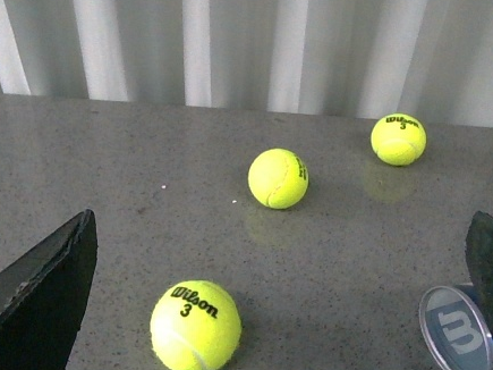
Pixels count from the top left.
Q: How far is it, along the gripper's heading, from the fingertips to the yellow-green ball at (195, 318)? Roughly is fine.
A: About 5 in.
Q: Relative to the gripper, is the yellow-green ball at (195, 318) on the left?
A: Yes.
